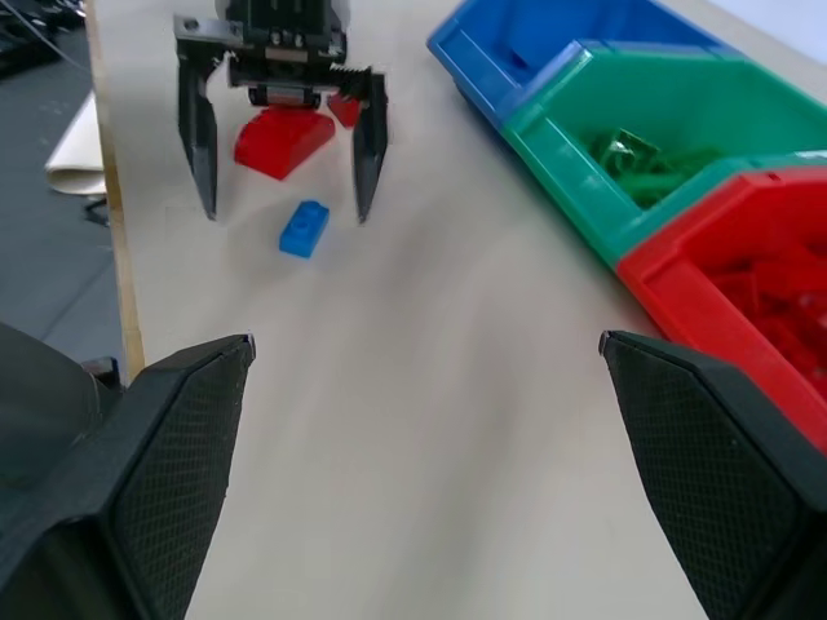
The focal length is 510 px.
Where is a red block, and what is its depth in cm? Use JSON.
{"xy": [282, 136], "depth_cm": 28.0}
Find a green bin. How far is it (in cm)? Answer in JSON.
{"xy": [552, 129], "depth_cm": 28.6}
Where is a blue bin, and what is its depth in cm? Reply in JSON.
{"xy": [512, 41], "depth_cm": 38.9}
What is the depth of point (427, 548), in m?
0.17
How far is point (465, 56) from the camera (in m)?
0.34
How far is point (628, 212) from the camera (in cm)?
24.7
